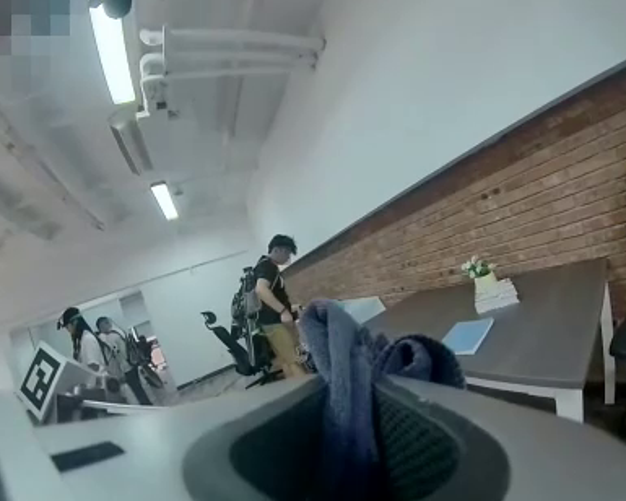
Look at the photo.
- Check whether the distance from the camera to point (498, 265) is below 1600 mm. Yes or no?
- yes
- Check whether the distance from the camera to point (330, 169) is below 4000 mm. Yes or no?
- yes
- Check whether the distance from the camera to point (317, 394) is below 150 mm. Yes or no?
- yes
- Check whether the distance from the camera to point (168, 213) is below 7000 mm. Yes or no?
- yes
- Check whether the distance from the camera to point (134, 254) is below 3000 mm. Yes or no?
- no
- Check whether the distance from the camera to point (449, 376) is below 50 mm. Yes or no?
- no
